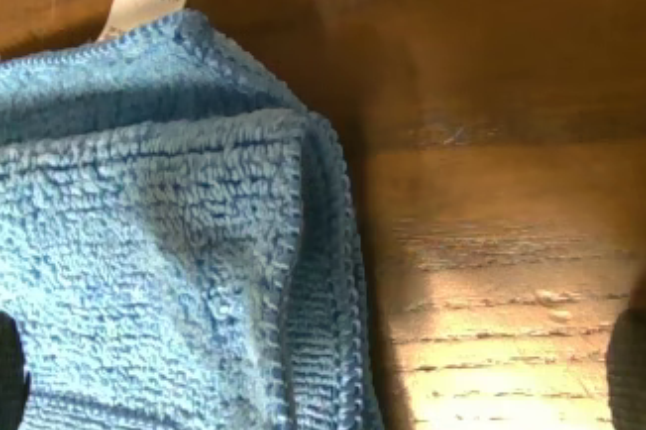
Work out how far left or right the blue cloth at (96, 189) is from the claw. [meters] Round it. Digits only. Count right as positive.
-0.04

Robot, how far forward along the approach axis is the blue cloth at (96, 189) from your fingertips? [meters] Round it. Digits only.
0.03

